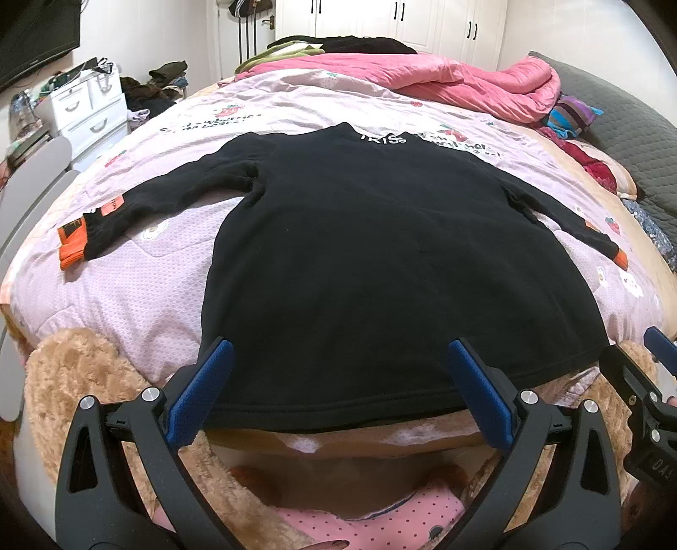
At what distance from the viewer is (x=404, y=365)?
6.93 inches

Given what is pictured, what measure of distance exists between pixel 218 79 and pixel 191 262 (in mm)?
3596

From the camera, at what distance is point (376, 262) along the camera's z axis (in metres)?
0.221

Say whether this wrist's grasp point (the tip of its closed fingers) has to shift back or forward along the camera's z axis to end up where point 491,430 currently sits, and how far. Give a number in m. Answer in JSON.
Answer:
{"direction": "back", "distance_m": 0.066}

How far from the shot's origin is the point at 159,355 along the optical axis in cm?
16.7

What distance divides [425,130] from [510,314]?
48.3 centimetres

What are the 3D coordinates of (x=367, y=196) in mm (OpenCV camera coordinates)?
(34, -84, 290)

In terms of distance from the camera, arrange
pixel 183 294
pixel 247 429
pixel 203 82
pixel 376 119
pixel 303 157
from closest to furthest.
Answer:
pixel 247 429 → pixel 183 294 → pixel 303 157 → pixel 376 119 → pixel 203 82

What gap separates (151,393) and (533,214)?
45.5cm

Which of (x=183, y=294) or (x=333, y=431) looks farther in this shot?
(x=183, y=294)

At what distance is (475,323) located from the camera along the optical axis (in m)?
0.194

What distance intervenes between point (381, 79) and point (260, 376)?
96.3cm

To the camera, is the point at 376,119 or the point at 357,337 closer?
the point at 357,337

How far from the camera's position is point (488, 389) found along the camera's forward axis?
0.238ft

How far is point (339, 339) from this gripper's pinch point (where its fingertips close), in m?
0.055

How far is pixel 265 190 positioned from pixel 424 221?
178mm

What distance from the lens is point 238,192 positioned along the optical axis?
0.289 meters

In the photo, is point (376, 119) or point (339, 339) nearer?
point (339, 339)

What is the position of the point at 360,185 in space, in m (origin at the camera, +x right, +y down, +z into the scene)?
(0.027, -0.102, 0.304)

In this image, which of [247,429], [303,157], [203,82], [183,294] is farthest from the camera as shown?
[203,82]

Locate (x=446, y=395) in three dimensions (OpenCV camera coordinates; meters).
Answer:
(0.081, 0.095, 0.168)

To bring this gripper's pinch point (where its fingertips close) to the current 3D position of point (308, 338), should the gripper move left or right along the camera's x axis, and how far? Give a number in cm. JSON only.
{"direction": "left", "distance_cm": 2.1}

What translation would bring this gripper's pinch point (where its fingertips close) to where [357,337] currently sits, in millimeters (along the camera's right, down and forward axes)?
(14, 14, 54)

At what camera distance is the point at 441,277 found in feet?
0.716

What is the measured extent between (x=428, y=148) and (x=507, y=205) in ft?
0.596

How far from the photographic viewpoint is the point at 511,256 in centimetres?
24.2

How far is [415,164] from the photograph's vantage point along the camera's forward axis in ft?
1.216
